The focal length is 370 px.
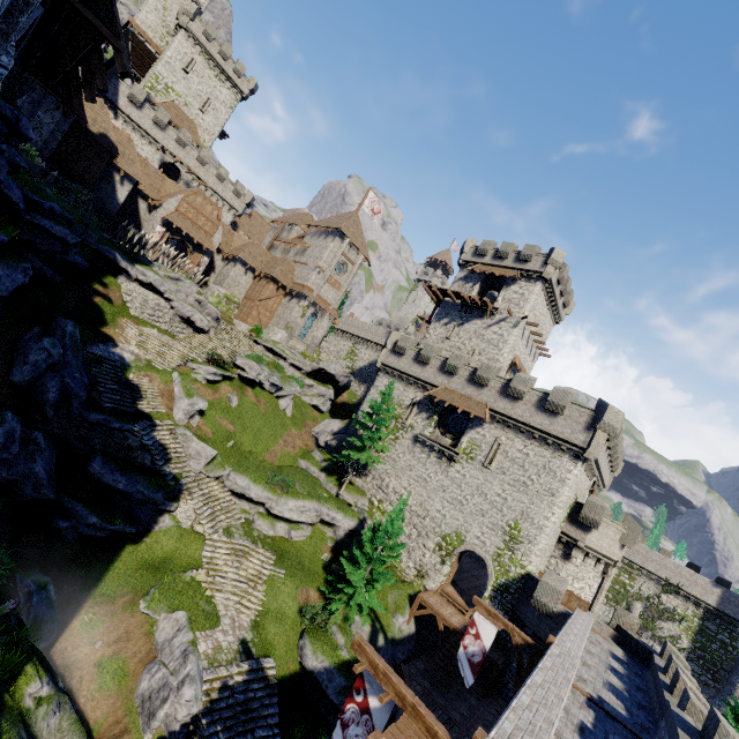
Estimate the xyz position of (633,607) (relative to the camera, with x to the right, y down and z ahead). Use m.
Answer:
(33.54, 30.31, 46.97)

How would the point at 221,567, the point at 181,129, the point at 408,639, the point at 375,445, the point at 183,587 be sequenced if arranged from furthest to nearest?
the point at 181,129 → the point at 375,445 → the point at 408,639 → the point at 221,567 → the point at 183,587

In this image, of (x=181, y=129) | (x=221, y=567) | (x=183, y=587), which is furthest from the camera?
(x=181, y=129)

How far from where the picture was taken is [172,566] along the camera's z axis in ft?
64.3

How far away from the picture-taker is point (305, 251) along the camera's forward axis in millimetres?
47531

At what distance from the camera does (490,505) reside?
1098 inches

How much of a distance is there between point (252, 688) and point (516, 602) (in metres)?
17.4

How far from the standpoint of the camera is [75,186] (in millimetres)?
28797

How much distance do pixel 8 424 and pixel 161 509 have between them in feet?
27.3

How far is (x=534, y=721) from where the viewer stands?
8.83 metres

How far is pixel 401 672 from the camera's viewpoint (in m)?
20.2

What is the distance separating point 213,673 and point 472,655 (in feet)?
36.3

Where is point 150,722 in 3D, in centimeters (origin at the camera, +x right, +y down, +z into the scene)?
(-811, 1307, 1370)

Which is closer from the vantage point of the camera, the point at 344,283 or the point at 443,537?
the point at 443,537

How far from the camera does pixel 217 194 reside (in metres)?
53.2

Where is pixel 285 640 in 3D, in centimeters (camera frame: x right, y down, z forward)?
(-446, 1444, 1970)

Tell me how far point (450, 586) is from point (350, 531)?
9.16m

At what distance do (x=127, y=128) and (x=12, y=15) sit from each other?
52574 mm

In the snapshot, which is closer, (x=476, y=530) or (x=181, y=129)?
(x=476, y=530)

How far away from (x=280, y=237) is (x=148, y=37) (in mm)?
29896

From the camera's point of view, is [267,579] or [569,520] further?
[569,520]

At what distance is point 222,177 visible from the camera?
52438mm

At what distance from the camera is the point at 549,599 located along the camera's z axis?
22.5 metres
